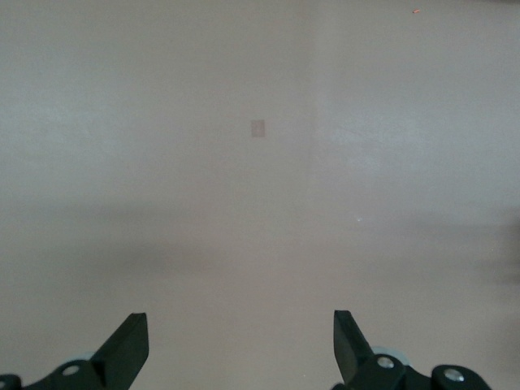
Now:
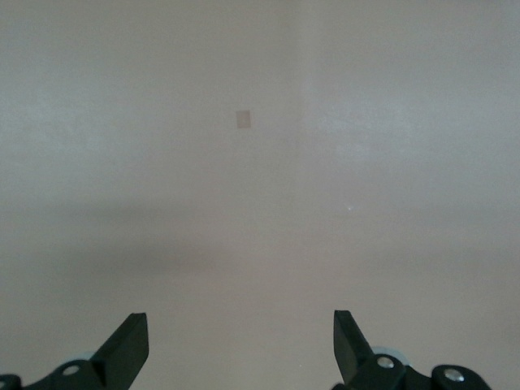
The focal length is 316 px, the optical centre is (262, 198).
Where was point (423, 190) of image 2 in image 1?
[432, 204]
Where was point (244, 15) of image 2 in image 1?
[263, 27]
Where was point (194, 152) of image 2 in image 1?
[208, 159]
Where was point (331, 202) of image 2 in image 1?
[341, 213]
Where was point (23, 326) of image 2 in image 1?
[29, 325]
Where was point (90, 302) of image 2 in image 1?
[97, 304]
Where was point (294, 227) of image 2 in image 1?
[303, 237]
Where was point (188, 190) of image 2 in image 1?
[201, 196]
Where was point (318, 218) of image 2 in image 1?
[328, 229]
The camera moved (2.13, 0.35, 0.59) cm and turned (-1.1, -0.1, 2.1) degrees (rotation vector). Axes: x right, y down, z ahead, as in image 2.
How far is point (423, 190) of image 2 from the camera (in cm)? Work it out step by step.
Same point in image 1: (432, 204)
Lens distortion: small
Corrected for the turn = (432, 204) rotated by (1.1, 0.1, -2.1) degrees = (433, 192)
Shift in x = 433 - 423 = 10 px
Pixels from centre = 433 - 262 = 171 px
Depth = (focal length * move right - pixels from centre * move ahead) / shift = (316 * 2.13 - 171 * 0.59) / 10 = (673.08 - 100.89) / 10 = 572.19 / 10 = 57.2 cm
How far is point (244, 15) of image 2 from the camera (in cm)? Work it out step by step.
Same point in image 1: (263, 27)
Lens distortion: small
Corrected for the turn = (263, 27) rotated by (1.1, 0.1, -2.1) degrees = (257, 19)
Shift in x = 257 - 244 = 13 px
Pixels from centre = 257 - 262 = -5 px
Depth = (focal length * move right - pixels from centre * move ahead) / shift = (316 * 2.13 - (-5) * 0.59) / 13 = (673.08 - (-2.95)) / 13 = 676.03 / 13 = 52.0 cm
